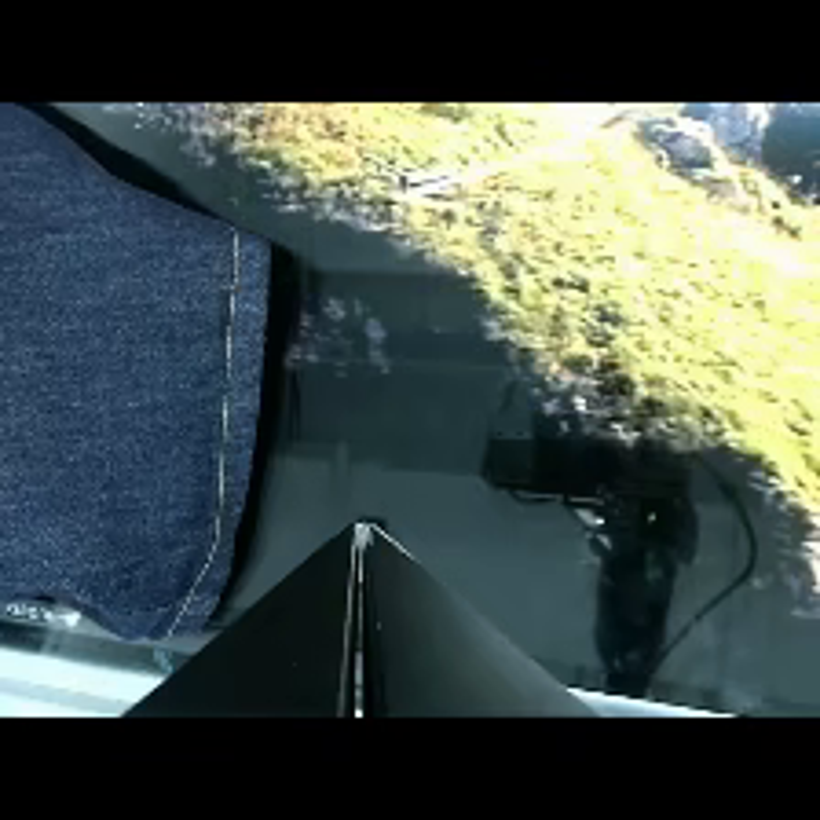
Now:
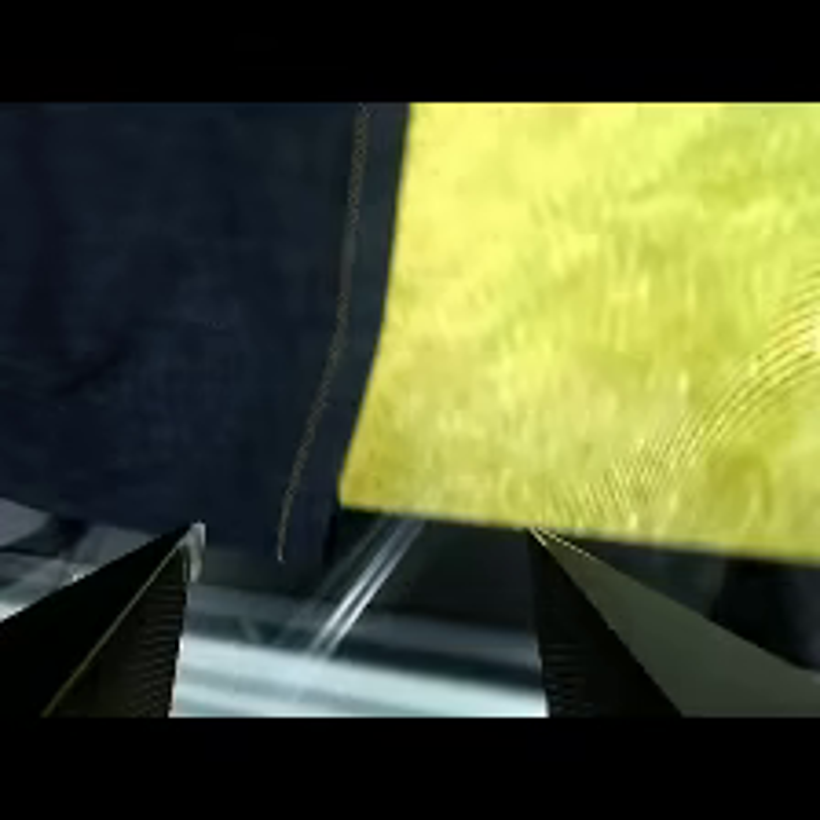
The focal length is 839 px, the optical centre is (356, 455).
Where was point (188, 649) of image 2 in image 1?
[108, 674]
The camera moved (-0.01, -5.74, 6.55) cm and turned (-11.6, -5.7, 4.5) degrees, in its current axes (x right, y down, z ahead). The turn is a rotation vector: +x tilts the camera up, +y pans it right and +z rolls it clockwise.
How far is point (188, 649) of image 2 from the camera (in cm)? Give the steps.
Match in image 1: (108, 674)
Lens distortion: small
With the camera's turn undone = (108, 674) rotated by (11.6, 5.7, -4.5) degrees = (213, 511)
Disparity in y = 511 − 649 = -138 px
Pixels from centre = 511 − 455 = 56 px
Depth = (focal length × move down − pixels from centre × move ahead) / disparity = (839 × (-5.74) − 56 × 6.55) / (-138) = (-4815.86 − 366.8) / (-138) = -5182.66 / (-138) = 37.6 cm
